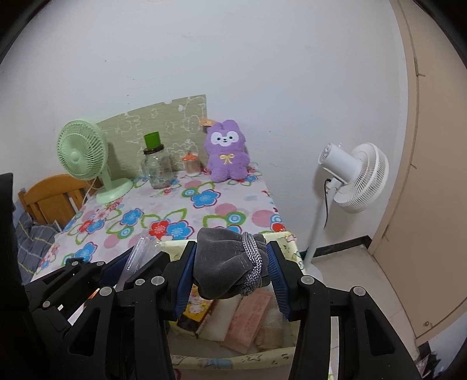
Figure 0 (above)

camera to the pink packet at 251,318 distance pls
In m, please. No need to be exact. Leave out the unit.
0.19
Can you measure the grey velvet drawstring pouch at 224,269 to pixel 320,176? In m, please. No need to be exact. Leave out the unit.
0.79
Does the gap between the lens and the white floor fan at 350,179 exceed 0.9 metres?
no
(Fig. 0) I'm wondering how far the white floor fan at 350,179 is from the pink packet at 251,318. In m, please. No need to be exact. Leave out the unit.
0.59
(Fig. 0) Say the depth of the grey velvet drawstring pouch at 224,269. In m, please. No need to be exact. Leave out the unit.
0.10
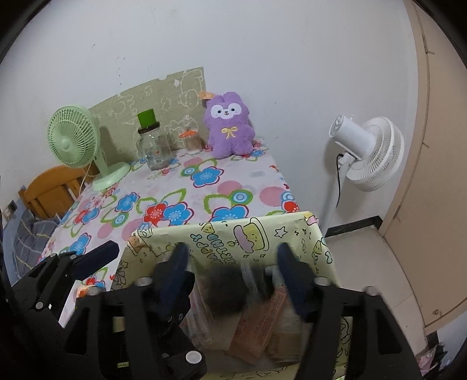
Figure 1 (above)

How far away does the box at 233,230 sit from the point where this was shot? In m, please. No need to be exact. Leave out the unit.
0.17
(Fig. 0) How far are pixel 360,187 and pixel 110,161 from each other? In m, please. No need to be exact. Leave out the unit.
0.98
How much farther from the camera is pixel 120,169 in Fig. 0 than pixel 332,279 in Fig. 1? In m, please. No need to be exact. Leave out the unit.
0.56
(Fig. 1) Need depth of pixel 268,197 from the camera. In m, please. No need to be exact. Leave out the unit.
0.35
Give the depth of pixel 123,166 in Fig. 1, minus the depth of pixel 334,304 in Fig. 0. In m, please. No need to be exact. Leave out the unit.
0.50
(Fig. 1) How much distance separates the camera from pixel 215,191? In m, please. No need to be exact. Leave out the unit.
0.39
